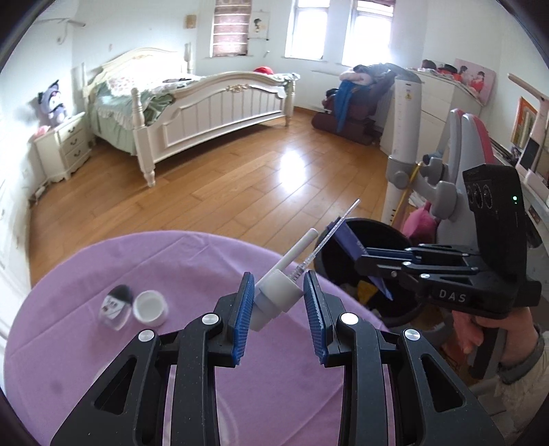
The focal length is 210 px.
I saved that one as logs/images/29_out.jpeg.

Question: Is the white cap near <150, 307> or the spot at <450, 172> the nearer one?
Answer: The white cap near <150, 307> sits closer.

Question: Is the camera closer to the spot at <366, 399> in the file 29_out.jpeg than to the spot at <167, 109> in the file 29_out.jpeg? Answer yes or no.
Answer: yes

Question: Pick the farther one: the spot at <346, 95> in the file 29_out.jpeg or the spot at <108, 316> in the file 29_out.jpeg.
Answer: That's the spot at <346, 95> in the file 29_out.jpeg.

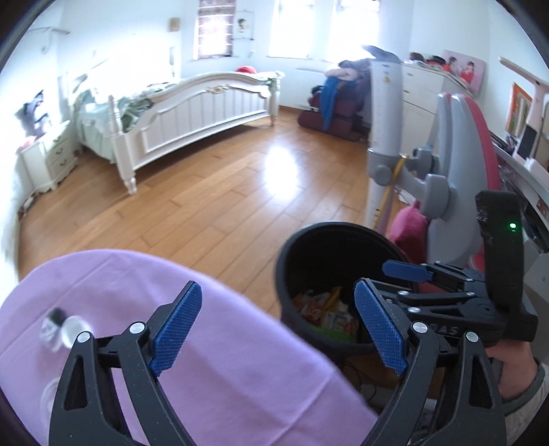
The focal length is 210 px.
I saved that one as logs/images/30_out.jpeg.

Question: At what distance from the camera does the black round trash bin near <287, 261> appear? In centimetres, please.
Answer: About 37.6 cm.

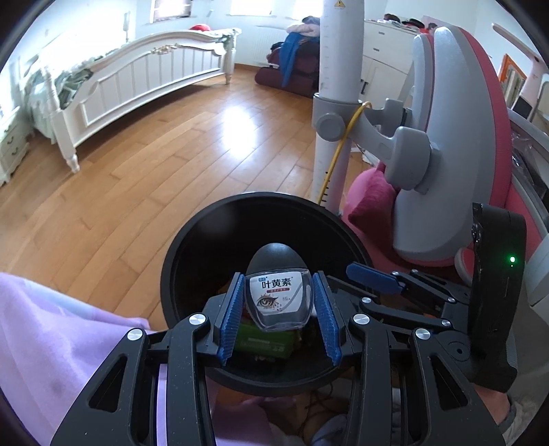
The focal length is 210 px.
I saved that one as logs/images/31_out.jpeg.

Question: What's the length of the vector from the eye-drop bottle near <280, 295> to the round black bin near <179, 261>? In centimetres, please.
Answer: Straight line: 17.6 cm.

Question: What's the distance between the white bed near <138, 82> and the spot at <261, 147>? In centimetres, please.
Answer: The distance is about 106.1 cm.

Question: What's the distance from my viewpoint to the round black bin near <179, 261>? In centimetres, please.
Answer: It's about 23.7 cm away.

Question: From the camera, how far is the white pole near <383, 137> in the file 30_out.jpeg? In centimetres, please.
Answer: Around 42.3 cm.

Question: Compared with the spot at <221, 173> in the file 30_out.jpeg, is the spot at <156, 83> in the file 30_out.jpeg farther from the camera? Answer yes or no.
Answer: yes

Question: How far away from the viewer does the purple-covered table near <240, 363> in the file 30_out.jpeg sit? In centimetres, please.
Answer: Roughly 14.1 cm from the viewpoint.

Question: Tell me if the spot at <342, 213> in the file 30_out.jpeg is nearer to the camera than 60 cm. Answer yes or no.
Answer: no

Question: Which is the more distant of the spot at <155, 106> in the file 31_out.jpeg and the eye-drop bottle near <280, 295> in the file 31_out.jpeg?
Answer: My answer is the spot at <155, 106> in the file 31_out.jpeg.

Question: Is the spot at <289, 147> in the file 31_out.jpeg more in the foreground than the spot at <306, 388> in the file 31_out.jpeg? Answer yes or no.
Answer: no

